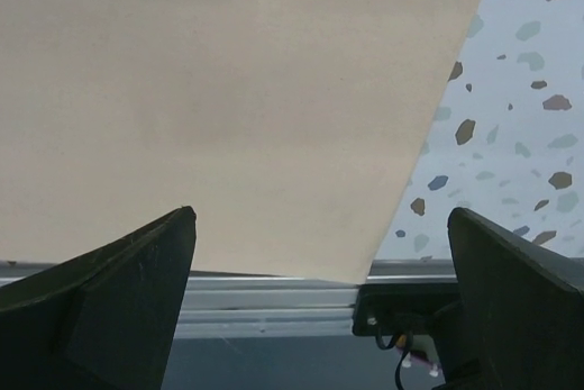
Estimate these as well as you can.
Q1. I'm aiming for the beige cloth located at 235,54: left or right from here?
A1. To line up with the beige cloth located at 235,54, the gripper must shift left.

